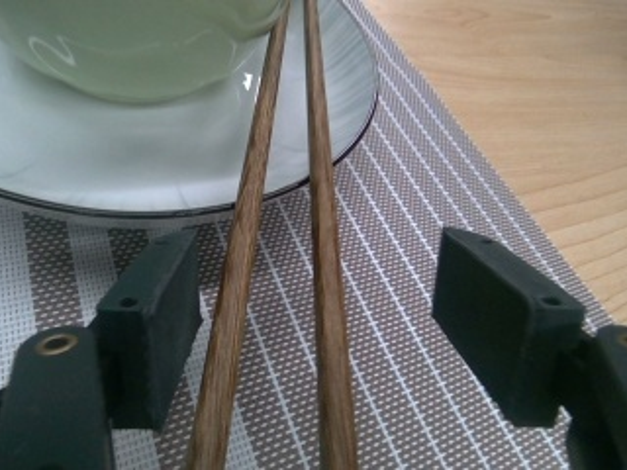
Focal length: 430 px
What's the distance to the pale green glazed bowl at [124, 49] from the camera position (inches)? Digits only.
4.4
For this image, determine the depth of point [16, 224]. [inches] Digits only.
4.7
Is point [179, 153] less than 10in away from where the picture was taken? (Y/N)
Y
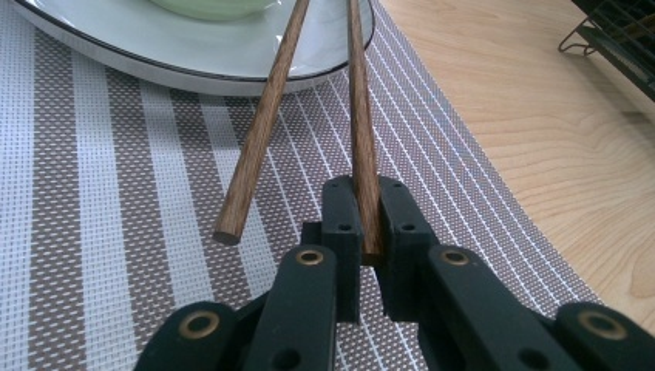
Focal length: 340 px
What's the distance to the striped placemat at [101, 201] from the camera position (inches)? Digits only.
4.3
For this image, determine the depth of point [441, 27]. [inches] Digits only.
11.7
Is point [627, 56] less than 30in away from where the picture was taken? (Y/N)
Y
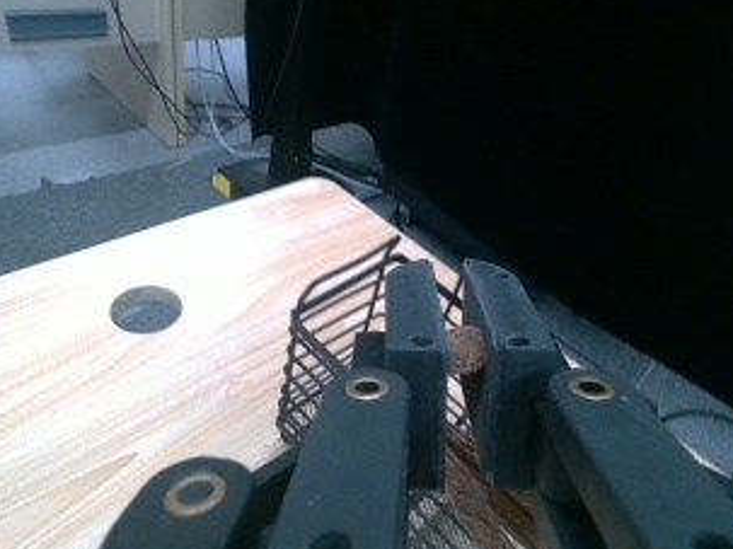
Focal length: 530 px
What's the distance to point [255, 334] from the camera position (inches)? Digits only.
15.9
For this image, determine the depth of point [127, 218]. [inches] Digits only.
53.7
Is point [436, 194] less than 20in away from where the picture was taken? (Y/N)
N
